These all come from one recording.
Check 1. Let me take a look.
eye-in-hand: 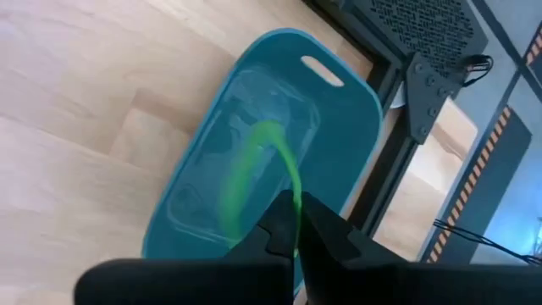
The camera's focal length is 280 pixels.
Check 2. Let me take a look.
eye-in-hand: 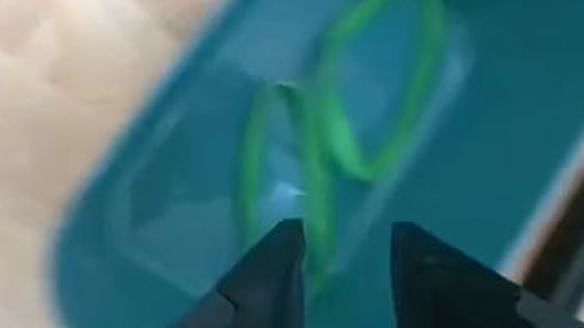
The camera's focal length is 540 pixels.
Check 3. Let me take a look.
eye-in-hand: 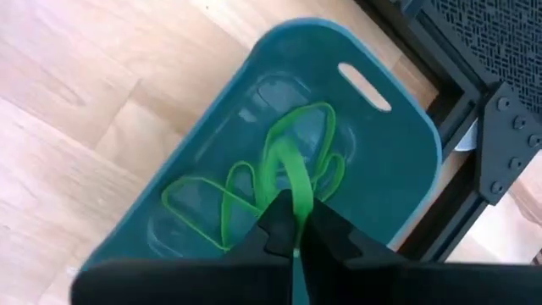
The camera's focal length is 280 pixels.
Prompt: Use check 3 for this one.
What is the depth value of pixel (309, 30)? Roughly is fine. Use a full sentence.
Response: In camera coordinates, pixel (309, 30) has a depth of 0.11 m.

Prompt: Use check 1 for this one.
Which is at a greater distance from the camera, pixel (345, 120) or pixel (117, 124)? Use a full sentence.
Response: Given pixel (345, 120) and pixel (117, 124), the farther one from the lens is pixel (345, 120).

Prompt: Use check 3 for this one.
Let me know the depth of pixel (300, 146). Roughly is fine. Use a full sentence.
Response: Relative to the camera, pixel (300, 146) sits at a depth of 0.17 m.

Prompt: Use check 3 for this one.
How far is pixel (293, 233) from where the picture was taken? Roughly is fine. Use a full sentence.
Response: The depth of pixel (293, 233) is 0.07 m.

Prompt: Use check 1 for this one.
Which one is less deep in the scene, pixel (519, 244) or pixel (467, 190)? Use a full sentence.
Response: Between pixel (519, 244) and pixel (467, 190), the one that comes first in depth is pixel (467, 190).

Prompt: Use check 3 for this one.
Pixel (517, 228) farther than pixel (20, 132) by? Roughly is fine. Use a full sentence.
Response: Relative to the camera, pixel (517, 228) is deeper than pixel (20, 132) by 0.09 m.

